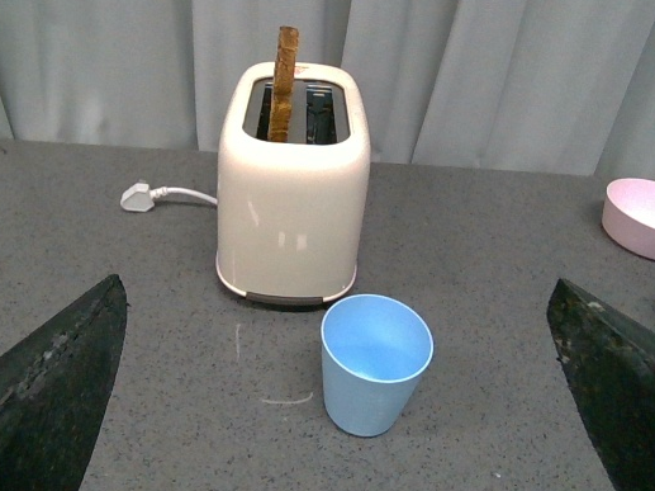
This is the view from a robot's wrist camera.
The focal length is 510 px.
Query: What's the z-distance of the cup at (376, 340) from the camera?
[a] 220.2 cm
[b] 70.5 cm
[c] 124.6 cm
[d] 39.9 cm
Result: d
Query: The cup at (376, 340) is to the right of the end effector, true?
[a] No
[b] Yes
Result: b
Query: vertical gripper-frame offset to the cup at (376, 340)?
[a] down by 22.5 cm
[b] up by 22.5 cm
Result: a
